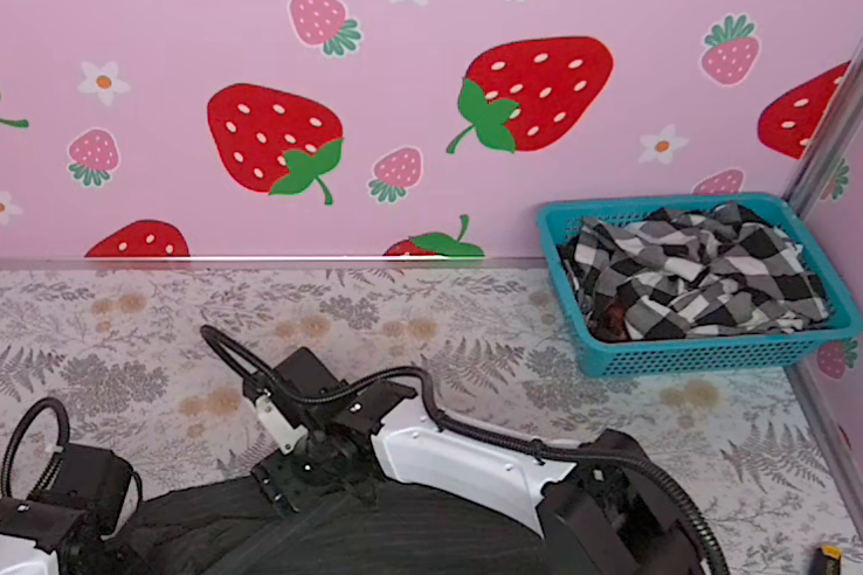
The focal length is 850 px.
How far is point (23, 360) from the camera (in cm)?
113.1
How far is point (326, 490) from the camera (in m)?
0.89
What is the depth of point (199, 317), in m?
1.17
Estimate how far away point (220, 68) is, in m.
1.04
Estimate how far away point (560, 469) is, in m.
0.59
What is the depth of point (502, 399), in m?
1.09
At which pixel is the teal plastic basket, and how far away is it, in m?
(557, 220), 1.158 m
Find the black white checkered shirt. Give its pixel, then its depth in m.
(642, 277), 1.079 m
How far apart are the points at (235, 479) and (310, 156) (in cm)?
43.9
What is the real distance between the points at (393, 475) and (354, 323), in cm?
47.1
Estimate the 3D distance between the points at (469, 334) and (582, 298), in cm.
15.4
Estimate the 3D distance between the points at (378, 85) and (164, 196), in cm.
33.4
